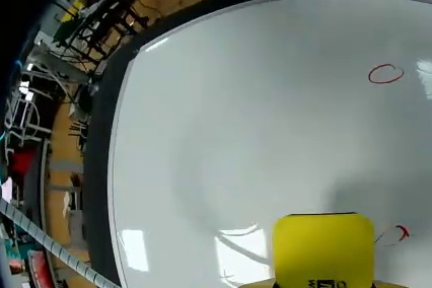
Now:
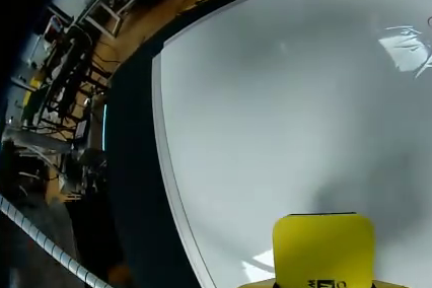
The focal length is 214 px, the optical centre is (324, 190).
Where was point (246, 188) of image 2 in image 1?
[142, 212]
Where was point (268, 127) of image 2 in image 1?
[160, 171]
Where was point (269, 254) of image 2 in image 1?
[146, 261]
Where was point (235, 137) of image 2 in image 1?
[143, 170]
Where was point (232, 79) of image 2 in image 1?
[155, 116]
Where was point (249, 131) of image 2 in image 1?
[151, 169]
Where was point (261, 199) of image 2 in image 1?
[147, 224]
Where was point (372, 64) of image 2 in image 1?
[253, 129]
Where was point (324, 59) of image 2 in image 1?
[215, 115]
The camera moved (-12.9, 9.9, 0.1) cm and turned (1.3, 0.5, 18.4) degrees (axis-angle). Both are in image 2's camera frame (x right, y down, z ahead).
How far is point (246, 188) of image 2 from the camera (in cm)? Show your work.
In image 1: (142, 212)
Lens distortion: too large to triangulate
Depth: about 17.8 cm
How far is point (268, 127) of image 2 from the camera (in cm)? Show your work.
In image 1: (160, 171)
Lens distortion: too large to triangulate
Depth: about 18.1 cm
